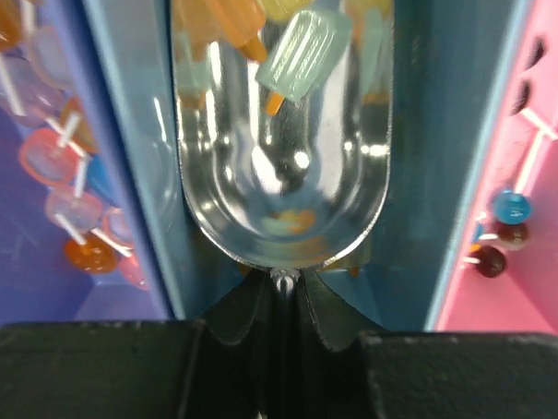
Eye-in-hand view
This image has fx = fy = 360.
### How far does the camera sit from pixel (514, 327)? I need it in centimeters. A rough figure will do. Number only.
16

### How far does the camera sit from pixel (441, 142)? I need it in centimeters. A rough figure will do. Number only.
10

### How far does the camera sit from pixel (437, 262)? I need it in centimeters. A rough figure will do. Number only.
10

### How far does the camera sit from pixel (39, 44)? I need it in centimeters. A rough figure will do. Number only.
12

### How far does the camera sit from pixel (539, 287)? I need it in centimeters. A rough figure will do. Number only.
15

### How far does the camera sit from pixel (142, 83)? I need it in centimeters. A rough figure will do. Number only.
9

